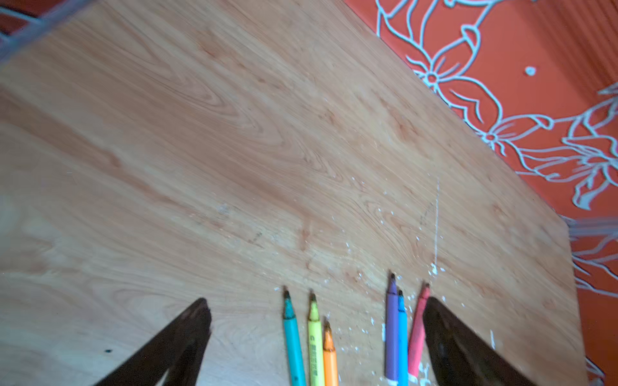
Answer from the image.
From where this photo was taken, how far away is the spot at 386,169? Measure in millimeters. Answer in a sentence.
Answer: The spot at 386,169 sits 374 mm from the camera.
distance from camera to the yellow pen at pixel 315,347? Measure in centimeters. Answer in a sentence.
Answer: The estimated depth of the yellow pen at pixel 315,347 from the camera is 24.1 cm.
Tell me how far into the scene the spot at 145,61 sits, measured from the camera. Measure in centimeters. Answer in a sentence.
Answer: The spot at 145,61 is at a depth of 24.4 cm.
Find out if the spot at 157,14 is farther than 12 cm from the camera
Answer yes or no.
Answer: yes
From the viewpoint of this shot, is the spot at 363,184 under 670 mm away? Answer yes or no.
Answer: yes
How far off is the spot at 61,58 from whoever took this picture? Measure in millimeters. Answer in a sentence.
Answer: The estimated depth of the spot at 61,58 from the camera is 210 mm.
